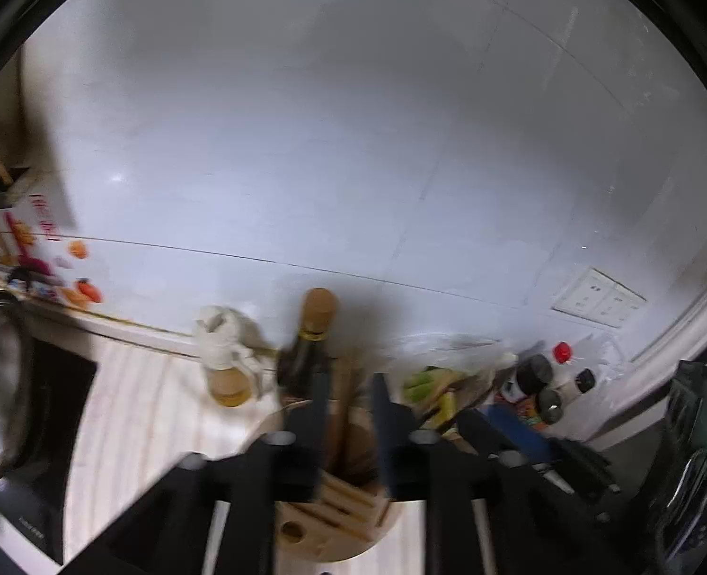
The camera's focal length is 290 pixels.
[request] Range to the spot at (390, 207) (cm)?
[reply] 25.4 centimetres.
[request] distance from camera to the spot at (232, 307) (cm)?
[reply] 35.3 centimetres.
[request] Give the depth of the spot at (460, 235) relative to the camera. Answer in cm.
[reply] 27.5 centimetres.
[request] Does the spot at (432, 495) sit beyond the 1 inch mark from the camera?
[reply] Yep.
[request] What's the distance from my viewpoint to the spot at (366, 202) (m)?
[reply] 0.249 metres.
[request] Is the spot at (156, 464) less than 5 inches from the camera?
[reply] Nope.
